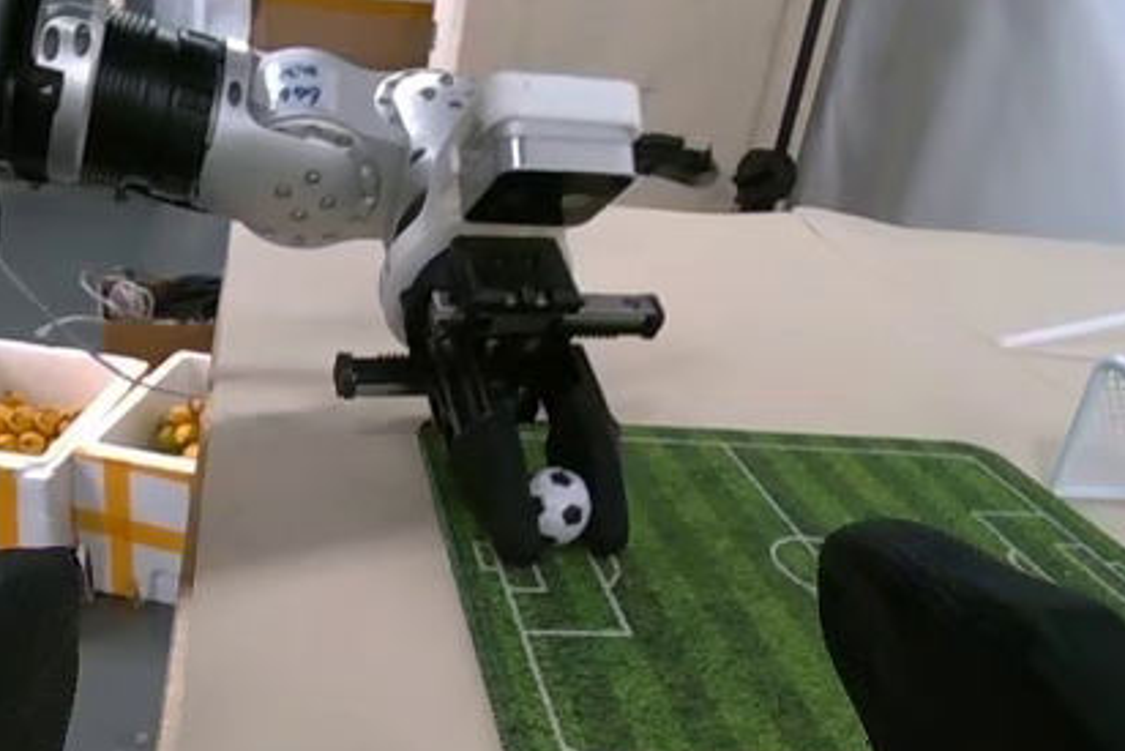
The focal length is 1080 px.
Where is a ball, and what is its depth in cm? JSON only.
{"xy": [555, 487], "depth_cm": 32.1}
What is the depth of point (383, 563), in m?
0.312
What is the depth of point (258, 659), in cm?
26.8
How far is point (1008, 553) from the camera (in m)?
0.351
